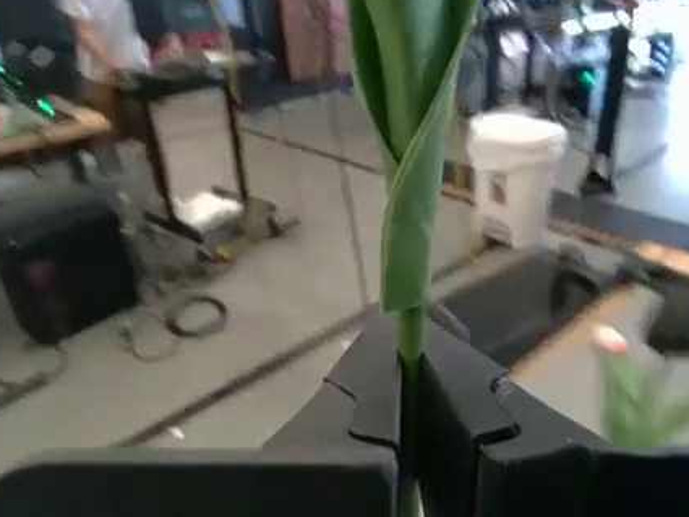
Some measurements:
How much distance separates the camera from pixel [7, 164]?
About 2129mm
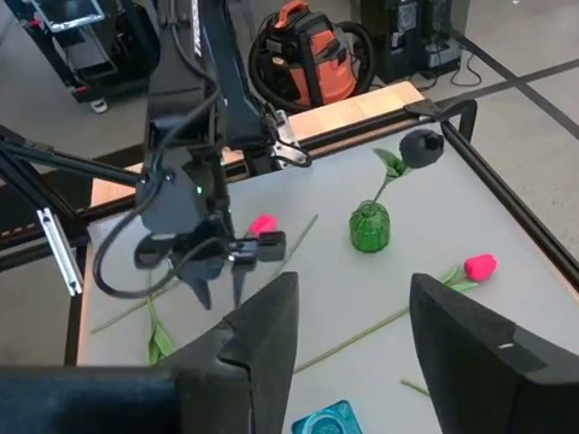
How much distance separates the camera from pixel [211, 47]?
About 583mm
